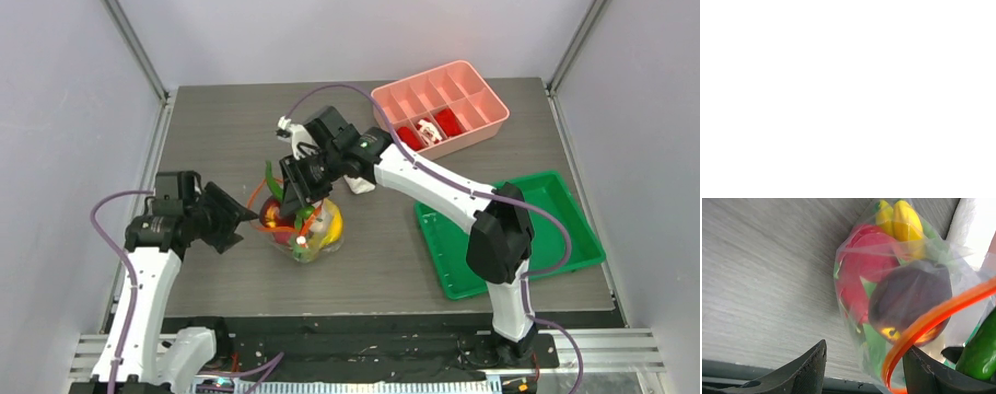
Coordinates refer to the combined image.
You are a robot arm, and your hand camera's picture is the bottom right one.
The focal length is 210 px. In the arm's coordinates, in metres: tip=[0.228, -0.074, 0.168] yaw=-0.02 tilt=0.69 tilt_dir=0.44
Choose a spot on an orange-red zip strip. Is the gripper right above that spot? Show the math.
Orange-red zip strip: at (950, 309)
Going straight down, the gripper lands at: (792, 275)
Error right in the picture ≈ 0.046 m
Error up in the picture ≈ 0.027 m, ignoring height (the point only appears below the landing spot because of the viewpoint)
Picture right, in the arm's axes = (cos(yaw), sin(yaw)) = (cos(-0.02), sin(-0.02)) = (1.000, -0.020)
Picture up, in the arm's axes = (-sin(yaw), cos(yaw)) = (0.020, 1.000)
Move = error right · picture right + error up · picture up = 0.046 · (1.000, -0.020) + 0.027 · (0.020, 1.000) = (0.047, 0.026) m
Goal = tip + move = (0.228, -0.074) + (0.047, 0.026) = (0.275, -0.048) m
Length of the move = √(0.047² + 0.026²) = 0.054 m
Lined up (within 0.02 m)? 0.054 ≥ 0.02, so no
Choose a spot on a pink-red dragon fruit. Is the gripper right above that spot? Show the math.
Pink-red dragon fruit: at (866, 253)
Going straight down, the gripper lands at: (792, 275)
Error right in the picture ≈ 0.067 m
Error up in the picture ≈ 0.029 m
Picture right, in the arm's axes = (cos(yaw), sin(yaw)) = (cos(-0.02), sin(-0.02)) = (1.000, -0.020)
Picture up, in the arm's axes = (-sin(yaw), cos(yaw)) = (0.020, 1.000)
Move = error right · picture right + error up · picture up = 0.067 · (1.000, -0.020) + 0.029 · (0.020, 1.000) = (0.068, 0.028) m
Goal = tip + move = (0.228, -0.074) + (0.068, 0.028) = (0.296, -0.046) m
Length of the move = √(0.068² + 0.028²) = 0.074 m
Lined up (within 0.02 m)? 0.074 ≥ 0.02, so no
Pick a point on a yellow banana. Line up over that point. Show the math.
Yellow banana: at (905, 221)
Going straight down, the gripper lands at: (792, 275)
Error right in the picture ≈ 0.122 m
Error up in the picture ≈ 0.057 m
Picture right, in the arm's axes = (cos(yaw), sin(yaw)) = (cos(-0.02), sin(-0.02)) = (1.000, -0.020)
Picture up, in the arm's axes = (-sin(yaw), cos(yaw)) = (0.020, 1.000)
Move = error right · picture right + error up · picture up = 0.122 · (1.000, -0.020) + 0.057 · (0.020, 1.000) = (0.123, 0.055) m
Goal = tip + move = (0.228, -0.074) + (0.123, 0.055) = (0.351, -0.019) m
Length of the move = √(0.123² + 0.055²) = 0.135 m
Lined up before the move (within 0.02 m)? 0.135 ≥ 0.02, so no
